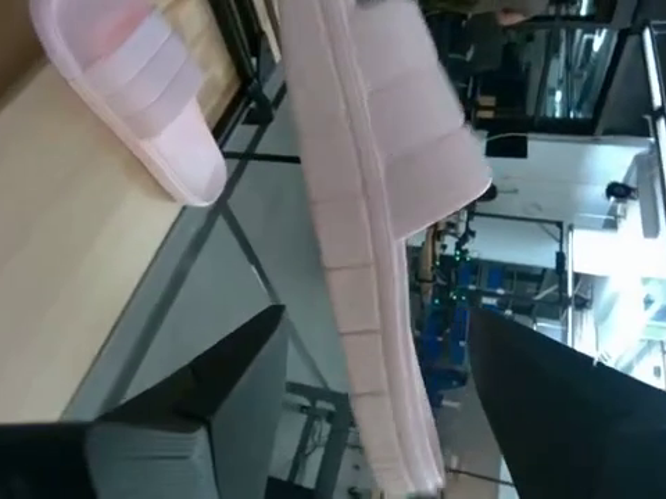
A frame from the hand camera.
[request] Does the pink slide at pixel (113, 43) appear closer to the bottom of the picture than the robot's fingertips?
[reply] No.
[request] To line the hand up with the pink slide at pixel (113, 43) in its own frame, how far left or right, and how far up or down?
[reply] You'd move 0.187 metres to the left and 0.080 metres up.
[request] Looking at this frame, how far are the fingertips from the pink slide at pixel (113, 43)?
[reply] 0.343 metres from the fingertips.
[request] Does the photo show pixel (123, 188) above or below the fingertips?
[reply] In the photo, pixel (123, 188) is above the fingertips.
